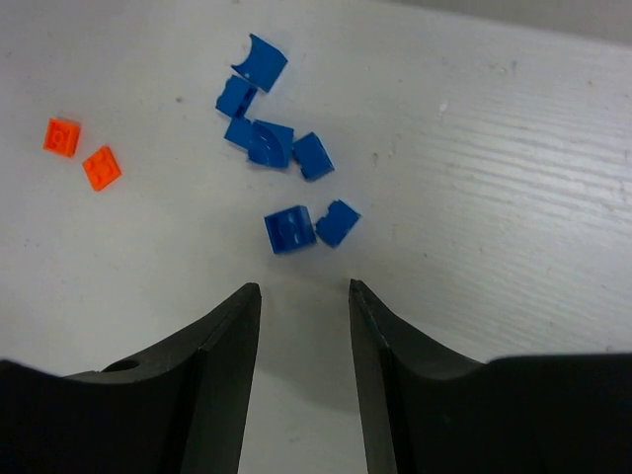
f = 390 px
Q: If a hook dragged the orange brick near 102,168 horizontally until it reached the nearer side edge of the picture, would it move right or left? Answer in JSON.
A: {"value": "left"}
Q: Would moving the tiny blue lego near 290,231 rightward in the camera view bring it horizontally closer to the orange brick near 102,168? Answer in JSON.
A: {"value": "no"}
